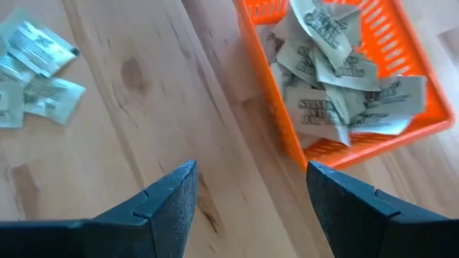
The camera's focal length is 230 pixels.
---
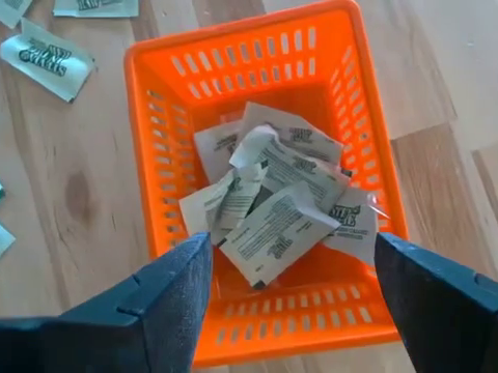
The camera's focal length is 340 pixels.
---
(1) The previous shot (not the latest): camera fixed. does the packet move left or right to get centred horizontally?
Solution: right
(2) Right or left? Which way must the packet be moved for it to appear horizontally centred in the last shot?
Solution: right
